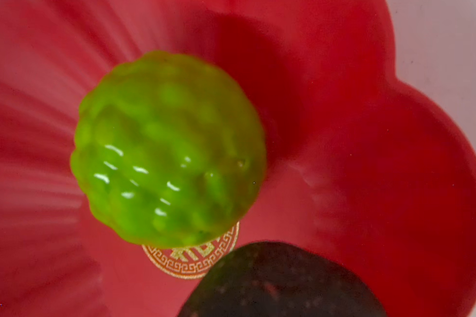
> If a spotlight crossed the photo starting at the right edge, would it light the red flower-shaped fruit bowl at (35, 304) after or before lighting the centre? Answer in JSON.
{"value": "after"}
> Suppose the robot wants the red flower-shaped fruit bowl at (35, 304) dead centre in its view. Should it rotate the camera left or right? Answer in JSON.
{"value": "left"}
